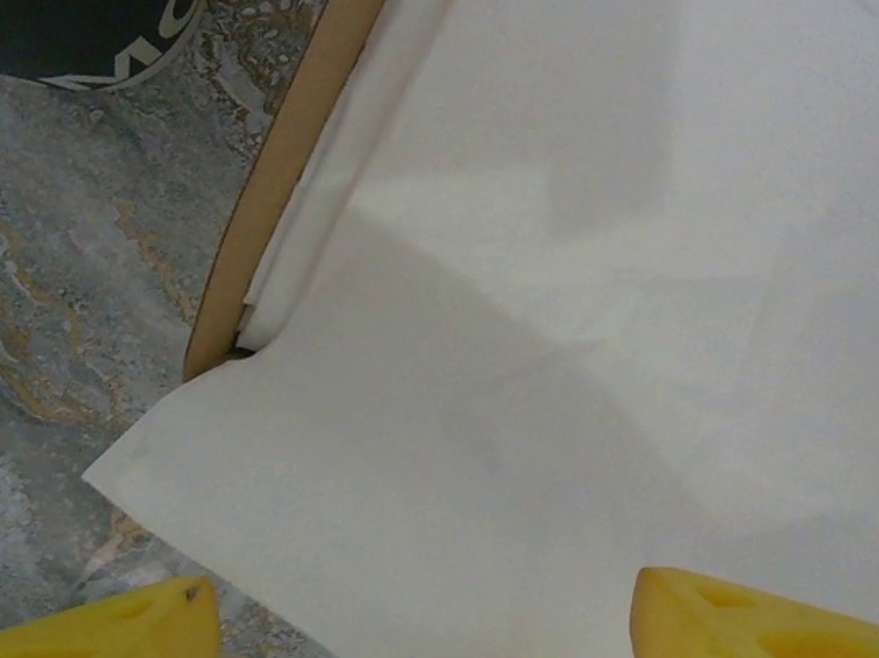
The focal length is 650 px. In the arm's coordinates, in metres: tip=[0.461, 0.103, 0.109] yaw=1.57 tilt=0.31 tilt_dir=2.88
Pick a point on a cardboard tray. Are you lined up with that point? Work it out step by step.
Cardboard tray: pixel (285, 178)
Going straight down, the gripper lands at: (415, 547)
Error right in the image: about -0.023 m
Error up in the image: about 0.067 m
Image right, in the arm's axes = (cos(yaw), sin(yaw)) = (cos(1.57), sin(1.57)) = (0.001, 1.000)
Image up, in the arm's axes = (-sin(yaw), cos(yaw)) = (-1.000, 0.001)
Move = error right * image right + error up * image up = -0.023 * (0.001, 1.000) + 0.067 * (-1.000, 0.001) = (-0.067, -0.023) m
Goal = tip + move = (0.461, 0.103) + (-0.067, -0.023) = (0.394, 0.080) m
Length of the move = sqrt((-0.067)^2 + (-0.023)^2) = 0.071 m
Lined up (within 0.02 m)? 0.071 >= 0.02, so no
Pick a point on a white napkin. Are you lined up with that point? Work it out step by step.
White napkin: pixel (598, 293)
Going straight down, the gripper lands at: (415, 547)
Error right in the image: about 0.047 m
Error up in the image: about 0.042 m
Image right, in the arm's axes = (cos(yaw), sin(yaw)) = (cos(1.57), sin(1.57)) = (0.001, 1.000)
Image up, in the arm's axes = (-sin(yaw), cos(yaw)) = (-1.000, 0.001)
Move = error right * image right + error up * image up = 0.047 * (0.001, 1.000) + 0.042 * (-1.000, 0.001) = (-0.042, 0.047) m
Goal = tip + move = (0.461, 0.103) + (-0.042, 0.047) = (0.419, 0.150) m
Length of the move = sqrt((-0.042)^2 + 0.047^2) = 0.063 m
Lined up (within 0.02 m)? 0.063 >= 0.02, so no
